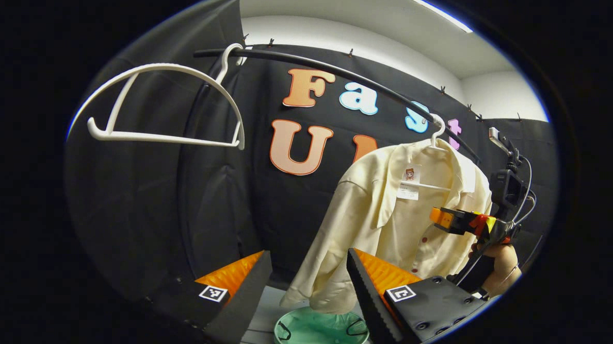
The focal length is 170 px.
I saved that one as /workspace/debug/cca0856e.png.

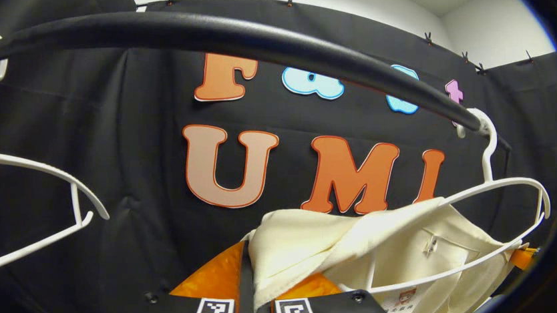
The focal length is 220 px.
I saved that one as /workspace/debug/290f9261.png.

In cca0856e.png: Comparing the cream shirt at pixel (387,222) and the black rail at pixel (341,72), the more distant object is the cream shirt.
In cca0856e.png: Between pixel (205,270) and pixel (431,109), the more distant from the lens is pixel (431,109).
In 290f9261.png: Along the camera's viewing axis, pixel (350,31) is 75 centimeters out.
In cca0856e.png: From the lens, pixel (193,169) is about 64 centimeters away.
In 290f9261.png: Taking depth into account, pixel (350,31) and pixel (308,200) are 83 centimeters apart.
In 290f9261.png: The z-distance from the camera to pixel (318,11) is 75 centimeters.
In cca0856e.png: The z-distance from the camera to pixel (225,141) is 81 centimeters.
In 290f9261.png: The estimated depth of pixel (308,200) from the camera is 71 centimeters.
